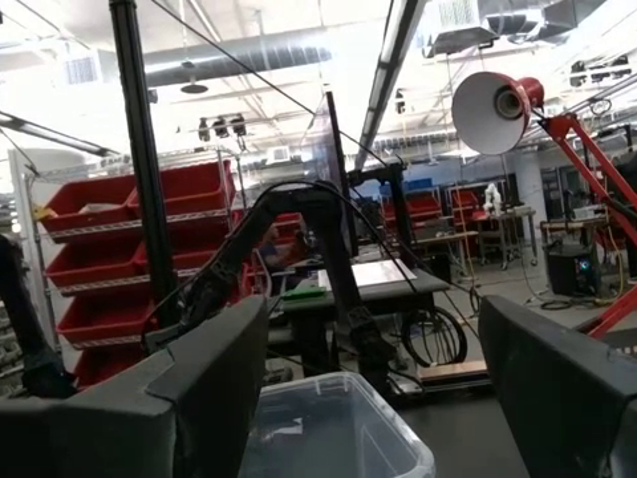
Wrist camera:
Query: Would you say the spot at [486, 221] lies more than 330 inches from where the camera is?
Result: no
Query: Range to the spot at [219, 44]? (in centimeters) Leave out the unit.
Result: 341.9
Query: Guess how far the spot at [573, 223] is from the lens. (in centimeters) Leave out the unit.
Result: 494.7
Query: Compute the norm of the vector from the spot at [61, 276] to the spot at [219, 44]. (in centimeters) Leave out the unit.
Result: 208.4
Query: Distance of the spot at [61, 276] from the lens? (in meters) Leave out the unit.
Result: 2.741
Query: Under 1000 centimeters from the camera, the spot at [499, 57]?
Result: yes
